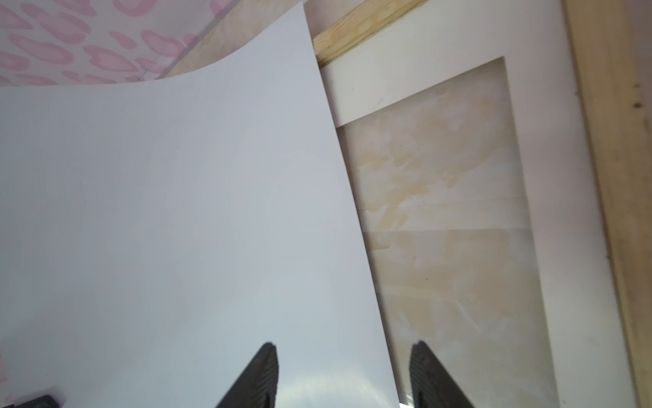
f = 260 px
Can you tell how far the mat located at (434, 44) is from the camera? About 0.165 m.
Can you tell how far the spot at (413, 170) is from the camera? About 0.170 m.
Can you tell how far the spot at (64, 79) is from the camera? About 0.545 m.
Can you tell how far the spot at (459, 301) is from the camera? About 0.148 m.
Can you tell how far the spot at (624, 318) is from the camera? About 0.104 m.
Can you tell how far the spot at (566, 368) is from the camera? About 0.116 m.
